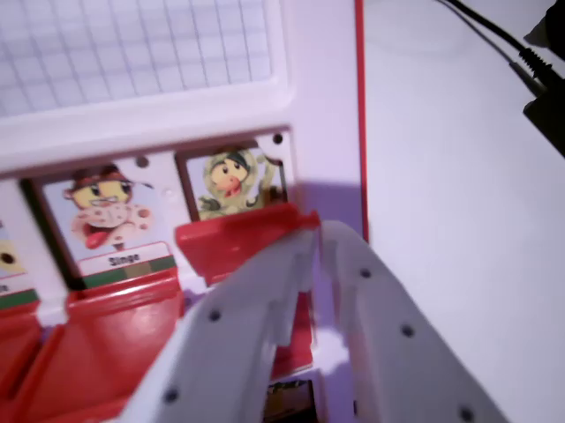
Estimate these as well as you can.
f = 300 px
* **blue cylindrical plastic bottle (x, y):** Not in this picture.
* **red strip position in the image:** (360, 106)
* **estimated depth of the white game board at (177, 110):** 6.6 centimetres.
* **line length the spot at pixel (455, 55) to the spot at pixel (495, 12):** 7.6 centimetres.
